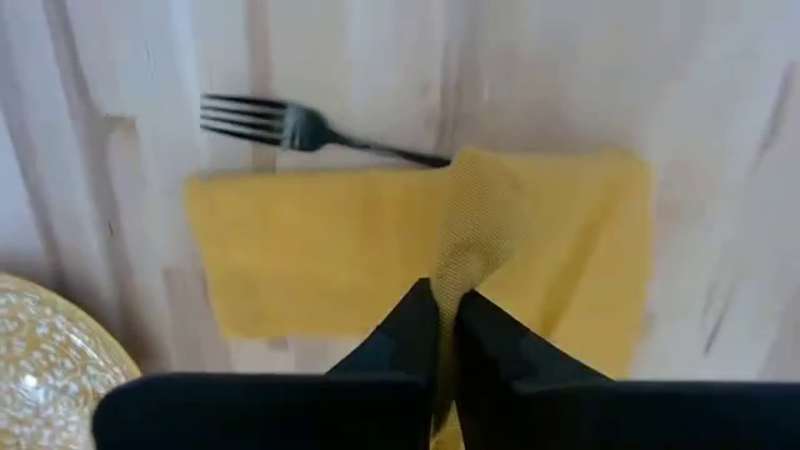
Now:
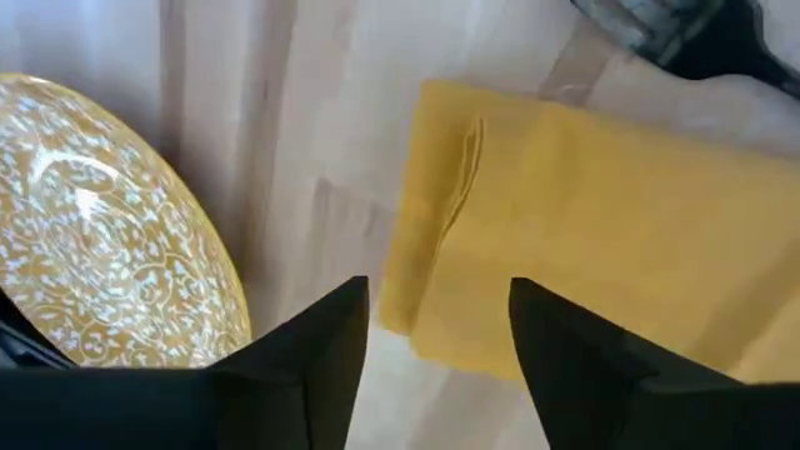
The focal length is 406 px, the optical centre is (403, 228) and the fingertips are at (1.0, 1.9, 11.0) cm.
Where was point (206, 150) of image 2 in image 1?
[86, 277]
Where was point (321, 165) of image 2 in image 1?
[160, 258]
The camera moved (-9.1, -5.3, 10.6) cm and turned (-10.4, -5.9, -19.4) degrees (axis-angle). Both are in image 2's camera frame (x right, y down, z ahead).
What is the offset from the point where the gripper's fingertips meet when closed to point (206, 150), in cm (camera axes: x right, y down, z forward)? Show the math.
Same point in image 1: (86, 277)
Lens distortion: too large to triangulate
Depth by eye ≈ 19.3 cm
Right of the camera = (x - centre x) * depth / focal length = (206 - 403) * 19.3 / 406 = -9.4 cm
Down from the camera = (y - centre y) * depth / focal length = (150 - 228) * 19.3 / 406 = -3.7 cm
Offset = (right, down, depth) - fingertips = (-9.4, -3.7, 19.3) - (1.0, 1.9, 11.0) = (-10.4, -5.6, 8.3) cm
Would the fingertips close on that exact spot? no
